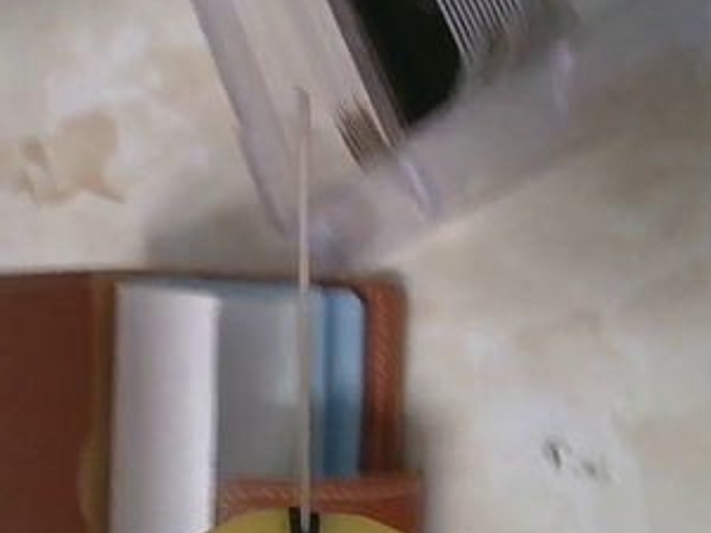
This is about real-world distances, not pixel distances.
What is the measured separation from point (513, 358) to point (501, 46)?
8.4 centimetres

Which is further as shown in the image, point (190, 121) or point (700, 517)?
point (190, 121)

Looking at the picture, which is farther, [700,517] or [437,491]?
[437,491]

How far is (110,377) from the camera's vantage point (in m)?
0.208

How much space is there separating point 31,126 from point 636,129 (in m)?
0.179

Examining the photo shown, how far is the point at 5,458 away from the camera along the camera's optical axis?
0.632ft

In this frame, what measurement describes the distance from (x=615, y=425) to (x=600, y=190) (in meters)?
0.048

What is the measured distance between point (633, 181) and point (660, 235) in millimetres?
12

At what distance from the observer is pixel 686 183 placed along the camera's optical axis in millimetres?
185

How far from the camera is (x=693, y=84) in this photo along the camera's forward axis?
0.184 m

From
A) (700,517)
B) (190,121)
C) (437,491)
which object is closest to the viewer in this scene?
(700,517)

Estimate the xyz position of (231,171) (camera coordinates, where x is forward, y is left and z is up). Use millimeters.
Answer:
(241, 32, 25)

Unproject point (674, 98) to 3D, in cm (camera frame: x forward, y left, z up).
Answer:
(18.6, -6.3, 3.3)

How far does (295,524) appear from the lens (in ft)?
0.291

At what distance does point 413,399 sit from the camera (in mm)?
215

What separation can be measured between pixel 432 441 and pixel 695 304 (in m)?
0.065

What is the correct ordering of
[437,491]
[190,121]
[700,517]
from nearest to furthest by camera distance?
[700,517]
[437,491]
[190,121]

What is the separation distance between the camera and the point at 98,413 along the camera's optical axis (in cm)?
20.7

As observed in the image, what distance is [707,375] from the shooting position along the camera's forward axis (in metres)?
0.184

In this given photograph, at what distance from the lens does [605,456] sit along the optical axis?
19.4 centimetres

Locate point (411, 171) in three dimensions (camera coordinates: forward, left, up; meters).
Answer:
(0.170, -0.010, 0.017)

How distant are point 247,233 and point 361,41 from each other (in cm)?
9.1

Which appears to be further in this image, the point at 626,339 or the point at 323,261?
the point at 323,261
